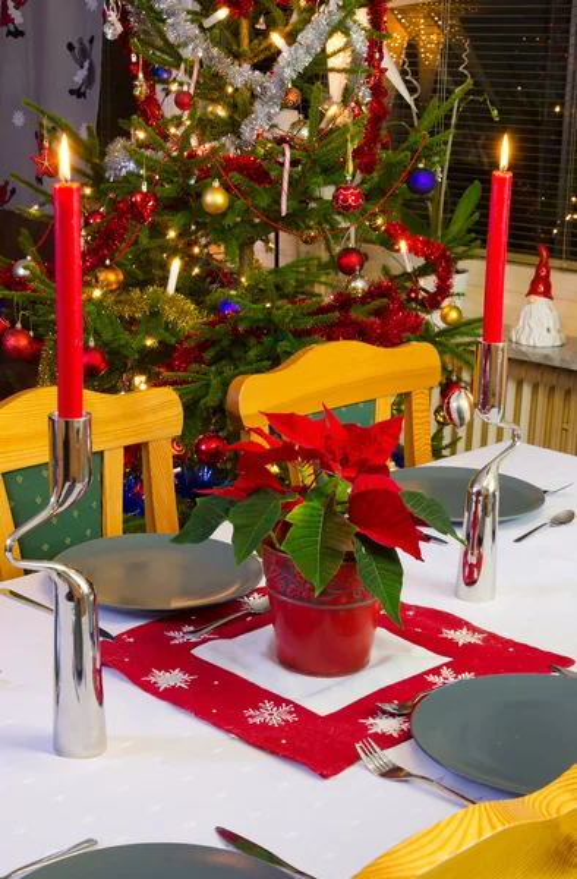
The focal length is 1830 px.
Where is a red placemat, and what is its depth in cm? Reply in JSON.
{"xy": [287, 718], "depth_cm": 188.7}
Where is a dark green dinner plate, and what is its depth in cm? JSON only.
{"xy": [160, 863], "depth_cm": 161.3}
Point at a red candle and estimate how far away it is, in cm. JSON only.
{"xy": [68, 290], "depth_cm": 170.1}
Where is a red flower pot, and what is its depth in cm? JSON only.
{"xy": [319, 618], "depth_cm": 193.3}
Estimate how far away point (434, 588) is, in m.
2.27
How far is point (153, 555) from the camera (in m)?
2.31
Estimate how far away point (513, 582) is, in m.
2.30
